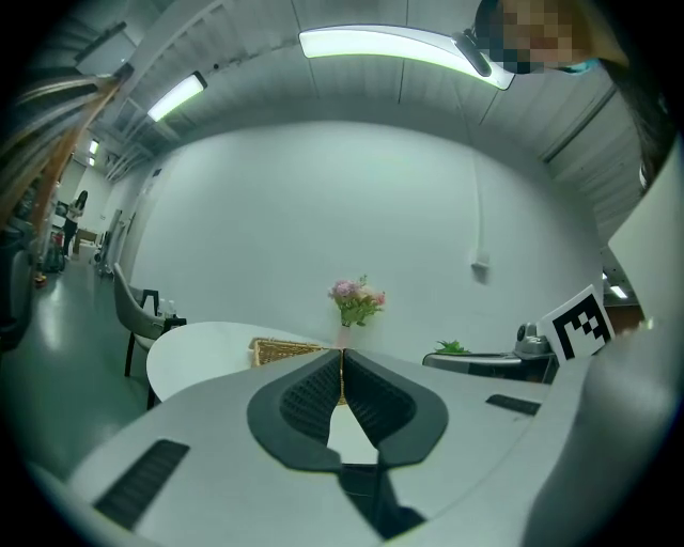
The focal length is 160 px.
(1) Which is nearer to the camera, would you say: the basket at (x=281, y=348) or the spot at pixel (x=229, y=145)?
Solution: The basket at (x=281, y=348)
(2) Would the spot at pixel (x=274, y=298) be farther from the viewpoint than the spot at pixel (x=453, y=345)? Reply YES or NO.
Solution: YES
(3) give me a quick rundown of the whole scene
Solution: Fisheye view from a gripper in an indoor room with a pale wall and bright ceiling lights. Ahead there's a white table with a woven basket and a bunch of flowers, and a chair to the left. A person stands far back on the left, and another person with a pixelated face is at the top right.
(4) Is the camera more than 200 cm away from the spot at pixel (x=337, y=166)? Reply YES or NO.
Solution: NO
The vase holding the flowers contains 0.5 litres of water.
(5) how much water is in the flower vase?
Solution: The flower vase contains 0.5 litres of water.
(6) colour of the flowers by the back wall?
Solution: Pink, some paler
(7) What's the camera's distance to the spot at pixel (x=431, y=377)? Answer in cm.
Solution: Roughly 6.4 cm
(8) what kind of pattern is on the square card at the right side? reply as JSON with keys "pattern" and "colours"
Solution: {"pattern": "blocky fiducial-style marker", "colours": ["black", "white"]}
